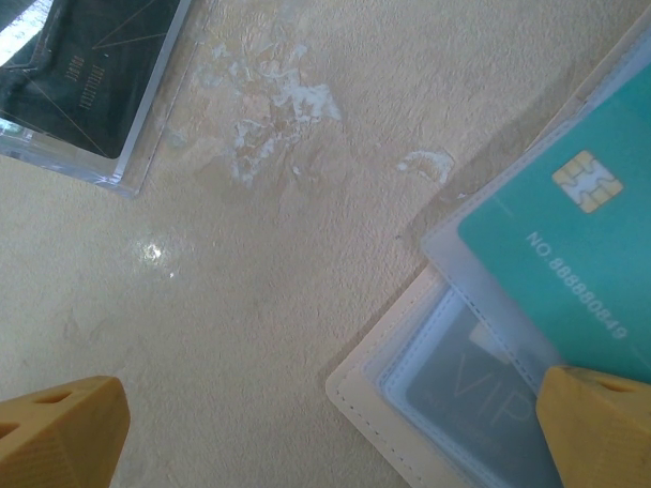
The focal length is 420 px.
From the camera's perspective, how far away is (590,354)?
89mm

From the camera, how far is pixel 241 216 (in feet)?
0.452

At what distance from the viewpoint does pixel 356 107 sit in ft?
0.415

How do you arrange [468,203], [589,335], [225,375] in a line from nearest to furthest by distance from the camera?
[589,335] < [468,203] < [225,375]

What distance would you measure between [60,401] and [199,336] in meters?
0.062

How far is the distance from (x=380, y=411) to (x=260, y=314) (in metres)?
0.046

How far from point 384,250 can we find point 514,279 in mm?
36

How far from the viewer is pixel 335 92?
0.425 feet

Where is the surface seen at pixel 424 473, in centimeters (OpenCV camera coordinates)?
(2.6, 6.1, 11.1)

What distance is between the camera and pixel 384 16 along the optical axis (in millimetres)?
126

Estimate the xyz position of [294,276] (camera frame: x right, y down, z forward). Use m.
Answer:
(-0.009, 0.010, 0.129)

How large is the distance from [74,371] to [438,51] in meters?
0.170

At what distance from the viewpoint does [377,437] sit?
0.116 meters

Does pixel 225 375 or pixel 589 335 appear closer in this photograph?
pixel 589 335

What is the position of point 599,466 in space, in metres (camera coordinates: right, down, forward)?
(0.050, 0.040, 0.076)

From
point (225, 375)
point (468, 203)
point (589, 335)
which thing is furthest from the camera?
point (225, 375)

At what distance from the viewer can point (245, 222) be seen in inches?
5.39

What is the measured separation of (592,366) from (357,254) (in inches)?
2.48

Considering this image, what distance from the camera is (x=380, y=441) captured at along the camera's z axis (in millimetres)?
116

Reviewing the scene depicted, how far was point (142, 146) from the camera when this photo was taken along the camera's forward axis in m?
0.151

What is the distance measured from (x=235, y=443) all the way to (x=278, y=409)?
1.9 cm

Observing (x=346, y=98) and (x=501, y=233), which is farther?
(x=346, y=98)

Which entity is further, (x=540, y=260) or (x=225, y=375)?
(x=225, y=375)
